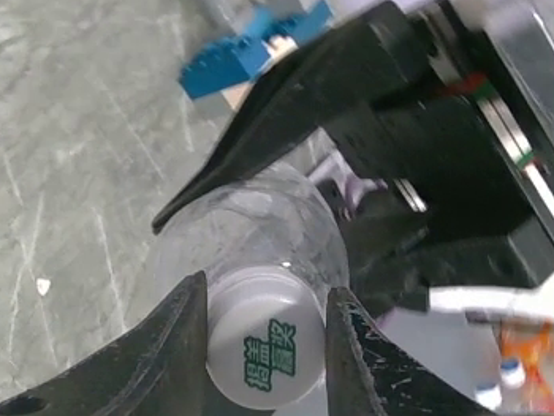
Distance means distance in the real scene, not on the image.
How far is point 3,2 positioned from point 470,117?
0.313m

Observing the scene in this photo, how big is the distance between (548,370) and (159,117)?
2.200 feet

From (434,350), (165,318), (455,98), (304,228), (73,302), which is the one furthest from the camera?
(434,350)

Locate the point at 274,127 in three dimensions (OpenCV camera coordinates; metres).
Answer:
(-0.001, -0.025, 0.193)

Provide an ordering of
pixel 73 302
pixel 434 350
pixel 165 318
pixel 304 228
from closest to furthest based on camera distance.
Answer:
pixel 165 318, pixel 304 228, pixel 73 302, pixel 434 350

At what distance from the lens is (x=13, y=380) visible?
1.147 feet

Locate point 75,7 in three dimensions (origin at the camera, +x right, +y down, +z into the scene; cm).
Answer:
(-13.1, -13.1, 40.8)

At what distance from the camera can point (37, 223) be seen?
0.372 metres

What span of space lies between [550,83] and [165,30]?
0.389 m

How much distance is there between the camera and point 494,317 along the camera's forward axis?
765 mm

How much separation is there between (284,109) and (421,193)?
2.43 inches

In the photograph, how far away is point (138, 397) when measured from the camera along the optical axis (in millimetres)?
82

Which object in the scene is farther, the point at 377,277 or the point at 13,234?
the point at 13,234

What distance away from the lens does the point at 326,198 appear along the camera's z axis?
22.55 inches

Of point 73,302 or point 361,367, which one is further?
point 73,302

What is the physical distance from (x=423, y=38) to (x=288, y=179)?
0.237ft

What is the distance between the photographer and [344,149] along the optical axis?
9.67 inches

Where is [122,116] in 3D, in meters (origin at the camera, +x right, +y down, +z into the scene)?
(-0.104, -0.062, 0.425)

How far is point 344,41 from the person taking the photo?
162mm

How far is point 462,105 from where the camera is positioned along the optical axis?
0.541 ft

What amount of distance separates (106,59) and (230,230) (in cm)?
27.8

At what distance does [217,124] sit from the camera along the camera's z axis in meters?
0.492

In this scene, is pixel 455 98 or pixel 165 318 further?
pixel 455 98
